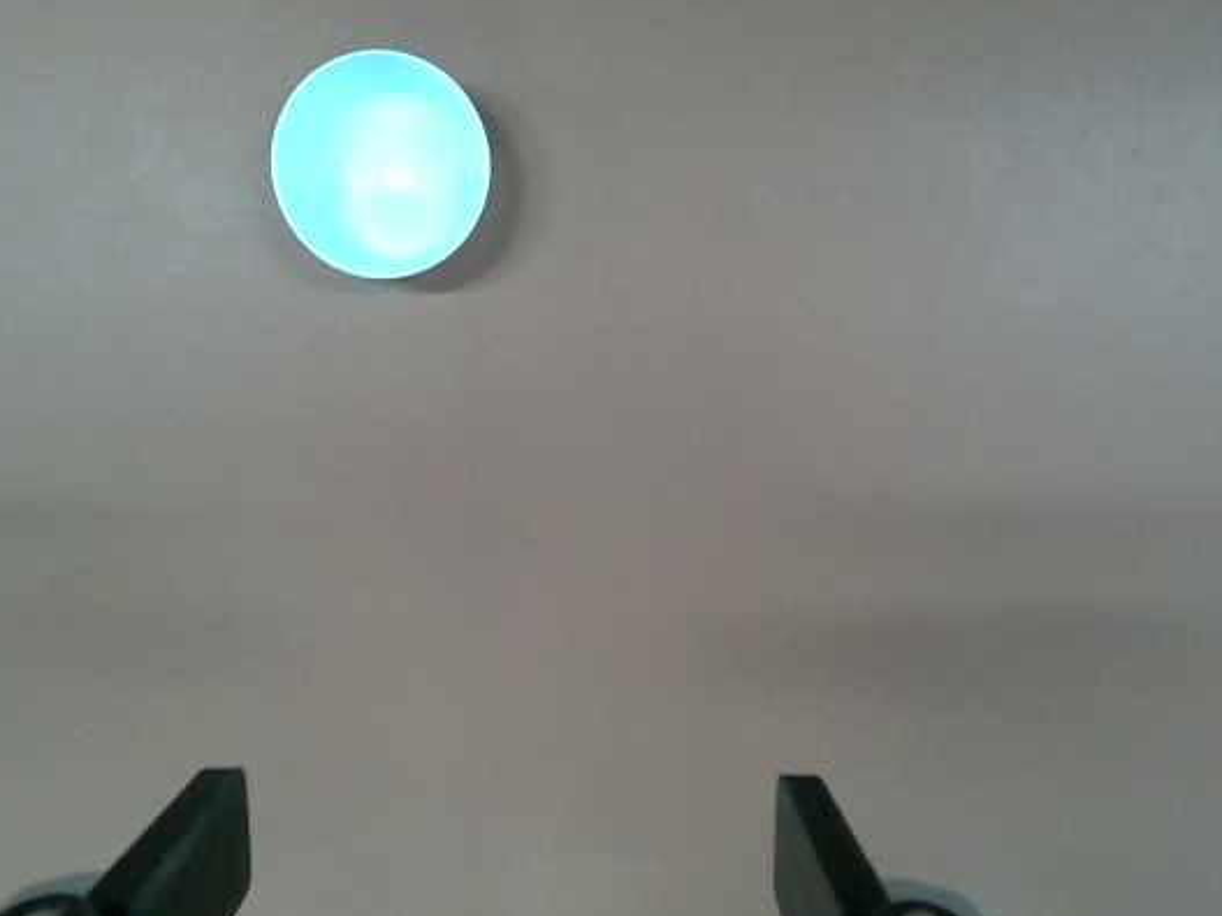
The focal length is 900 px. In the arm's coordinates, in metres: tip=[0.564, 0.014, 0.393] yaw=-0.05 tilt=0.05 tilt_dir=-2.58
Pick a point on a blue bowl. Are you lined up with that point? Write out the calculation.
Blue bowl: pixel (381, 161)
Going straight down, the gripper lands at: (584, 472)
Gap right in the picture ≈ -0.115 m
Gap up in the picture ≈ 0.184 m
Picture right, in the arm's axes = (cos(yaw), sin(yaw)) = (cos(-0.05), sin(-0.05)) = (0.999, -0.050)
Picture up, in the arm's axes = (-sin(yaw), cos(yaw)) = (0.050, 0.999)
Move = gap right · picture right + gap up · picture up = -0.115 · (0.999, -0.050) + 0.184 · (0.050, 0.999) = (-0.106, 0.190) m
New position = tip + move = (0.564, 0.014) + (-0.106, 0.190) = (0.458, 0.204) m
Length of the move = √((-0.106)² + 0.190²) = 0.218 m
Lined up (within 0.02 m)? 0.218 ≥ 0.02, so no
